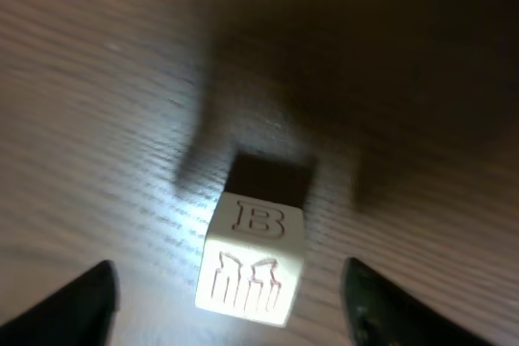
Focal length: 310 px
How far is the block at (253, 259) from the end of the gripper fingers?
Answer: About 1.3 centimeters.
